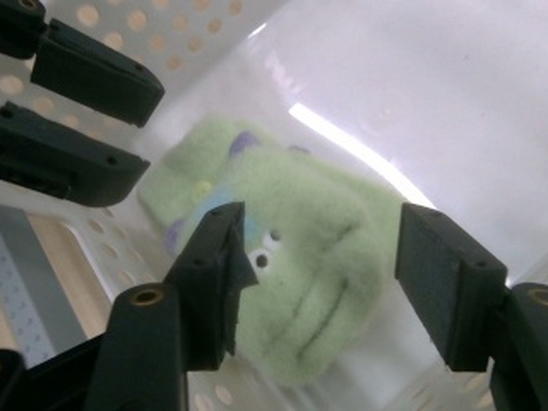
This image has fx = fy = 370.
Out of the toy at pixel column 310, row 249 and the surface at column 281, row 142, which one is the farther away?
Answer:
The surface at column 281, row 142.
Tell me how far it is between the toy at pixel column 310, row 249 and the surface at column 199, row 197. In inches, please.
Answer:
2.2 in.
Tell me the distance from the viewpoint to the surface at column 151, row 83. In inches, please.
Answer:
5.3 in.
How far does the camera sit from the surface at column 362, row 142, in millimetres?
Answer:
180 mm.
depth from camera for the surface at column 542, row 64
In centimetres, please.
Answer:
16.5 cm.
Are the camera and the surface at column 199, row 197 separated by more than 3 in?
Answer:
Yes.
